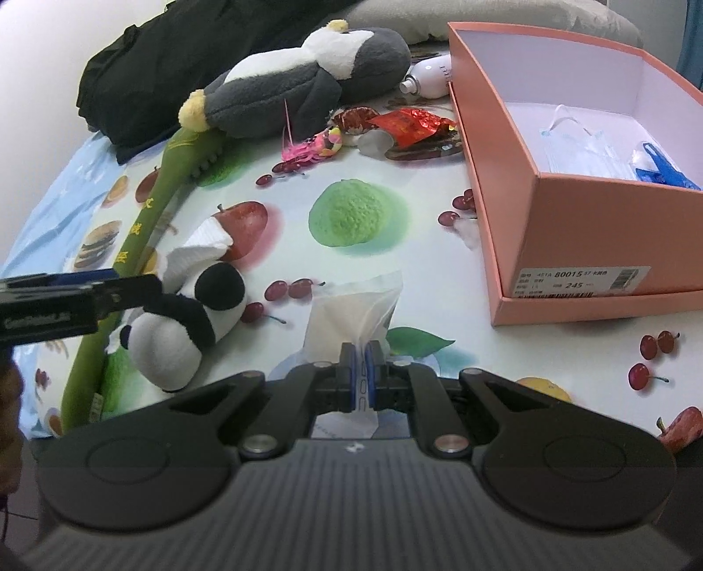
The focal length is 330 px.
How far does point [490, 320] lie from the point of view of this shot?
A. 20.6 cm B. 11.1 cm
A. 20.6 cm
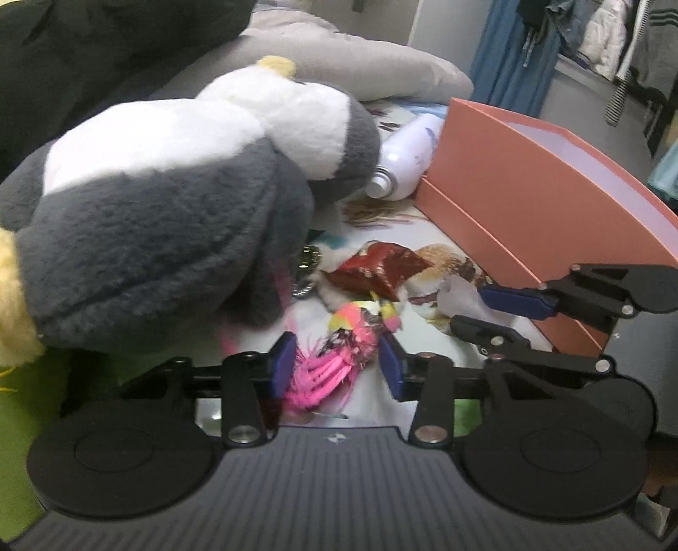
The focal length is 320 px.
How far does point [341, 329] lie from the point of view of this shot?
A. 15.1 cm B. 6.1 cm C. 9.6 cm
A. 15.1 cm
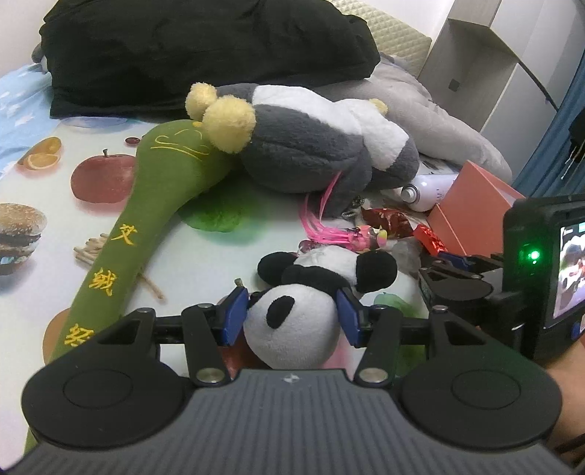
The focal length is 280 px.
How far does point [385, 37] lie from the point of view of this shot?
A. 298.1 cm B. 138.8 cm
B. 138.8 cm
